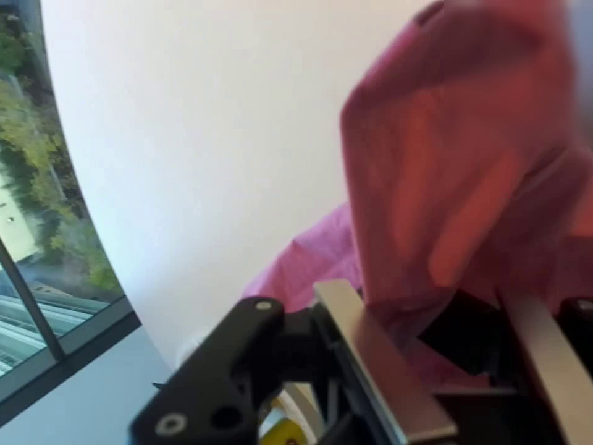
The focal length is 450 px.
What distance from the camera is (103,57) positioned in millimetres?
387

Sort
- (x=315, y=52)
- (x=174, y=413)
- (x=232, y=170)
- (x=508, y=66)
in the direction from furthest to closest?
1. (x=232, y=170)
2. (x=315, y=52)
3. (x=508, y=66)
4. (x=174, y=413)

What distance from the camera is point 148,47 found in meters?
0.344

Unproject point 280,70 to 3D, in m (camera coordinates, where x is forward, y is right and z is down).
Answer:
(0.276, -0.009, -0.092)

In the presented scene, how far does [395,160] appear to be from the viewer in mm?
119

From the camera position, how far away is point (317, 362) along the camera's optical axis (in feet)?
0.385

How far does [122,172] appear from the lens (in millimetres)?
459

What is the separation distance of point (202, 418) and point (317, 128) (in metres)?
0.220

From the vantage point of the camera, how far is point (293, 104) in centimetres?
28.2

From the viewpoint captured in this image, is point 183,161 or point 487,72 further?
point 183,161

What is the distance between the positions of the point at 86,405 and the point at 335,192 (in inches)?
53.41

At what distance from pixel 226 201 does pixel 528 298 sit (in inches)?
11.22

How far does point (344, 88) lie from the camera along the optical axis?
0.254 meters

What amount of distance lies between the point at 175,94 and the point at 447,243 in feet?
0.928

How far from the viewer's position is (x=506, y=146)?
0.119 m

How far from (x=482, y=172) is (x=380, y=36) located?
0.134 meters

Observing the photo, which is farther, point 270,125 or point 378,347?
point 270,125

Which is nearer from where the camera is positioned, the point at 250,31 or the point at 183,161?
the point at 250,31

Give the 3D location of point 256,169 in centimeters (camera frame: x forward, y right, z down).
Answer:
(33.3, -2.9, -3.9)

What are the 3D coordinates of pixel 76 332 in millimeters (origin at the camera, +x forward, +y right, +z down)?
(1671, -795, 400)

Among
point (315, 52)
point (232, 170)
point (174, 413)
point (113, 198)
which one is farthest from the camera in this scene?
point (113, 198)

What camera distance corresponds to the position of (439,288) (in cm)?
12.6
